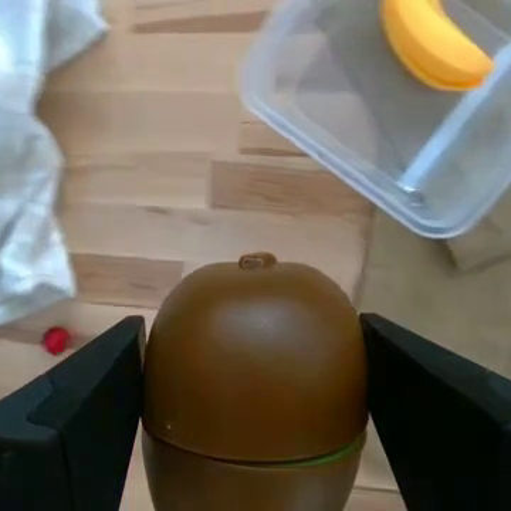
Q: Should a rope on the yellow banana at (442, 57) be pulled rightwards to centre it in the frame?
A: no
Q: Suppose the yellow banana is centered in the frame; which way should the camera turn to center the brown egg-shaped kiwi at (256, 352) instead, right or left?
A: left
Q: Would a line sliding down from the top of the photo reach the yellow banana before the brown egg-shaped kiwi?
A: yes
